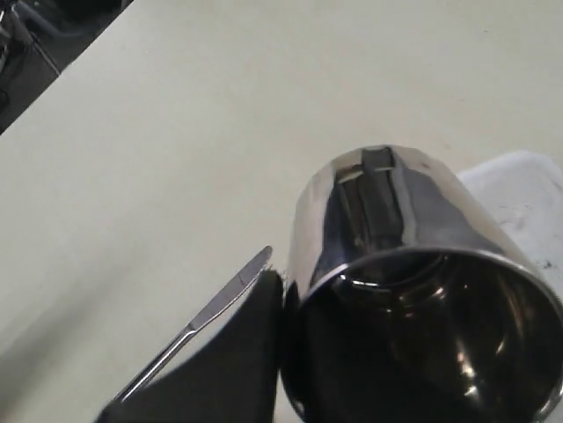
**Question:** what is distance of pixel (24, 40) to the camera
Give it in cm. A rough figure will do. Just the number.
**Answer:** 203

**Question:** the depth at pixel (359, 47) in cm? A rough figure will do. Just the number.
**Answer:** 44

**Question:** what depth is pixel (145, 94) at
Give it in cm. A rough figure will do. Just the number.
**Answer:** 55

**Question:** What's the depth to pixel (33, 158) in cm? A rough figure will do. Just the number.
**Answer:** 59

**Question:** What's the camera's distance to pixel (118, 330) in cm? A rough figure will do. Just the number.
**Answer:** 42

